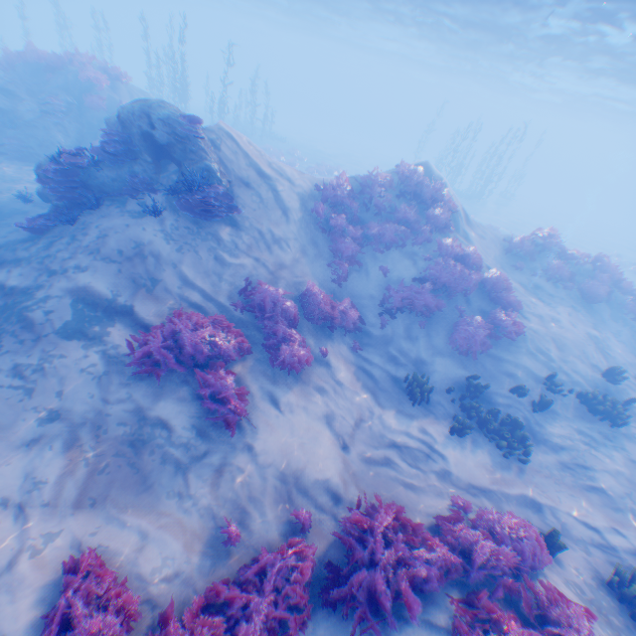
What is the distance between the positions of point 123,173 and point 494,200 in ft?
149

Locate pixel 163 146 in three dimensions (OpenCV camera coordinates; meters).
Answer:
(-4.76, -5.28, 9.80)

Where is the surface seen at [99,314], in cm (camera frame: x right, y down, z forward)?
(-522, -8, 761)

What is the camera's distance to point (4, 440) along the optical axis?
5.82m

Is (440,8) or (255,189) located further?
(440,8)

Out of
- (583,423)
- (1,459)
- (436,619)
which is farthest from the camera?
(583,423)

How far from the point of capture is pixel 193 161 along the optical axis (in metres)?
9.85

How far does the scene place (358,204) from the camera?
13.5 meters

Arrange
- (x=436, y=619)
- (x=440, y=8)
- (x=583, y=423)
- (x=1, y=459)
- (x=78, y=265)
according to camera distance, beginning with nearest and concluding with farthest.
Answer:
(x=436, y=619)
(x=1, y=459)
(x=78, y=265)
(x=583, y=423)
(x=440, y=8)

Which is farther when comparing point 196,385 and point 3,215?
point 3,215

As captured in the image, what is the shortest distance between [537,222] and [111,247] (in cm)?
4300

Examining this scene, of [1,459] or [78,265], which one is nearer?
[1,459]

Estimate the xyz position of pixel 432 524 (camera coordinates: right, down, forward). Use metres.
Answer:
(2.38, 4.27, 6.58)

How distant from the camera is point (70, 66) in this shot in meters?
18.2

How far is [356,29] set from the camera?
37.1 metres

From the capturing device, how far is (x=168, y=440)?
6.39 meters

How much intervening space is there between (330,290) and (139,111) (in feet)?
26.5

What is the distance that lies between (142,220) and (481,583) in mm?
11443

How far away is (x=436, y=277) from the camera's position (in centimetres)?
1219

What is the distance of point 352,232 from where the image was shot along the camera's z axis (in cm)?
1241

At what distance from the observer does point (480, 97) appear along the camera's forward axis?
222 feet

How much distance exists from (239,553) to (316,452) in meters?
2.57

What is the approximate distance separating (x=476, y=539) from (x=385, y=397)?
4.51 metres
